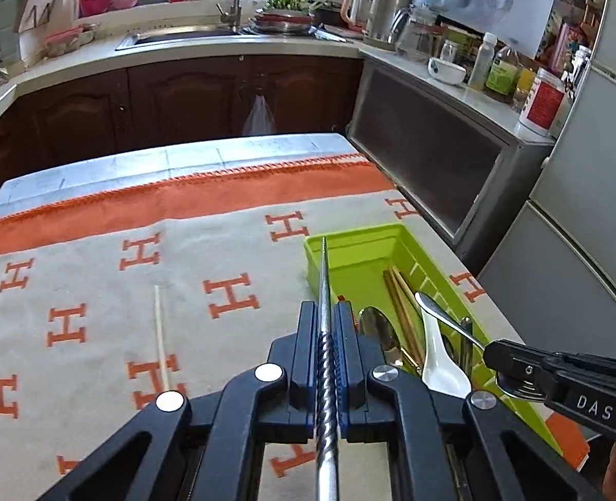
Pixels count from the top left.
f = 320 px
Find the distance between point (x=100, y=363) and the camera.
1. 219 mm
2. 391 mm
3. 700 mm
1
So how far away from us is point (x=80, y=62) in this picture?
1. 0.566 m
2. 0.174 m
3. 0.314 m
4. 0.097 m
1
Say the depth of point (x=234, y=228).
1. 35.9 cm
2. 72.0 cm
1
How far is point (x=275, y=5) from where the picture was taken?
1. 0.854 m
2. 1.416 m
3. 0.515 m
1
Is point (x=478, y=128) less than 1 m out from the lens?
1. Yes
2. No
1
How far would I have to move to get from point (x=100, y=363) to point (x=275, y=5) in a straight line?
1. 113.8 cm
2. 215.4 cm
1
